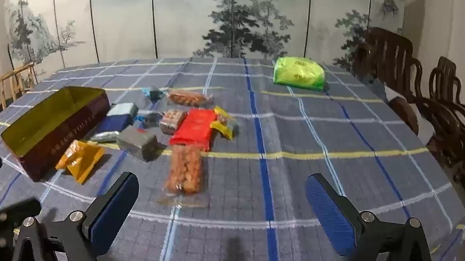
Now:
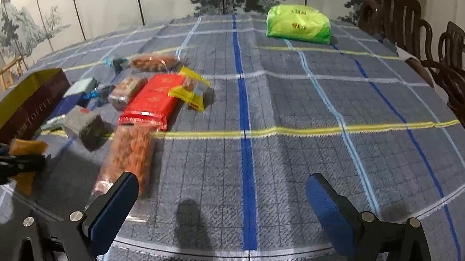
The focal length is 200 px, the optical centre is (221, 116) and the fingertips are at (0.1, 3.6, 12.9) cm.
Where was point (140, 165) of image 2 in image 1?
[197, 172]
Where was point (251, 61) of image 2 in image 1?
[263, 105]
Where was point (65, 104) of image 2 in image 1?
[112, 122]
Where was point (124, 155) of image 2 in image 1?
[184, 165]
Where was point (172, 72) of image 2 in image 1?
[203, 108]
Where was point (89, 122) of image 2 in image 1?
[149, 140]
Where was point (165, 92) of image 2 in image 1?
[204, 124]
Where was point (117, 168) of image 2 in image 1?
[179, 173]
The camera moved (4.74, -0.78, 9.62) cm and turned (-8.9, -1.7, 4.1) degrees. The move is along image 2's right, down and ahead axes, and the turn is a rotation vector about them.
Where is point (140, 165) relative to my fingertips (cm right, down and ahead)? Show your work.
In image 1: (197, 172)
Lens distortion: too large to triangulate
Estimated depth ≈ 14.8 cm
Right of the camera ≈ -6.5 cm
Down from the camera ≈ 4.0 cm
From the fingertips = (right, down, depth) − fingertips = (-6.5, 4.0, 14.8) − (0.1, 3.6, 12.9) = (-6.6, 0.4, 1.9) cm
Would the fingertips close on that exact spot? no
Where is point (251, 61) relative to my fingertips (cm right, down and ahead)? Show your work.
In image 1: (263, 105)
Lens distortion: small
Without the rotation = (263, 105) rotated by (8.9, 1.7, -4.1) degrees = (268, 70)
Disparity in x = 268 − 251 = 17 px
Pixels from centre = 268 − 221 = 47 px
Depth = (focal length × move right − pixels from centre × move ahead) / disparity = (200 × 4.74 − 47 × 9.62) / 17 = (948 − 452.14) / 17 = 495.86 / 17 = 29.2 cm
Right of the camera ≈ 4.6 cm
Down from the camera ≈ -8.2 cm
From the fingertips = (right, down, depth) − fingertips = (4.6, -8.2, 29.2) − (0.1, 3.6, 12.9) = (4.5, -11.8, 16.3) cm
Would the fingertips close on that exact spot? no
